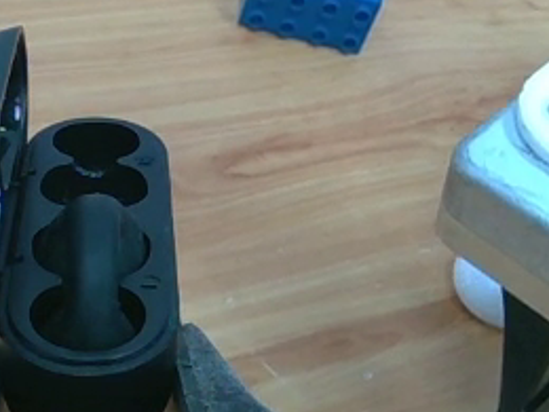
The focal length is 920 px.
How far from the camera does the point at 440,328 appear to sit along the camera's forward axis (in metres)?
0.368

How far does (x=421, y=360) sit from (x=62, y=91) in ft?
0.614

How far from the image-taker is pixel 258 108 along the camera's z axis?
42.8cm

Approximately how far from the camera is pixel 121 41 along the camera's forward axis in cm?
43.3

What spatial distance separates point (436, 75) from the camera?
48.8 centimetres

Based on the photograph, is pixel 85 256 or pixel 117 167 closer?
pixel 85 256

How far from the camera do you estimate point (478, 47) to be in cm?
51.7

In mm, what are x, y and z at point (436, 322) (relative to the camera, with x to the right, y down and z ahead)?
(60, 45, 369)

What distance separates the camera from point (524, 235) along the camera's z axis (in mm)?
176

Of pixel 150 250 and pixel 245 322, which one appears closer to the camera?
pixel 150 250

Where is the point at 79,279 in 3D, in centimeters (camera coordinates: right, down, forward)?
(-2.5, 1.0, 11.6)

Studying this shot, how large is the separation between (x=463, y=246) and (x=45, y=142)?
0.090 m

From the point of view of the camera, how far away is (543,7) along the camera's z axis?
1.868 ft

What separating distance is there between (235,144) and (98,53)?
0.079m

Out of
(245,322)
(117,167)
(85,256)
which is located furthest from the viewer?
(245,322)

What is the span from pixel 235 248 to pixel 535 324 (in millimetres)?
134

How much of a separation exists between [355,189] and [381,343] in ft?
0.266

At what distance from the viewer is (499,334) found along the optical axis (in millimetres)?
375

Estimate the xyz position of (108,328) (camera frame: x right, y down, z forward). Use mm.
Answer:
(-21, 15, 113)

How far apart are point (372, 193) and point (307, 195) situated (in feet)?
0.103

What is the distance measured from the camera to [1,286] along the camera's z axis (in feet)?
0.373

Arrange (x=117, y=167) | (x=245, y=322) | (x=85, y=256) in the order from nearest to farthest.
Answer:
(x=85, y=256) → (x=117, y=167) → (x=245, y=322)
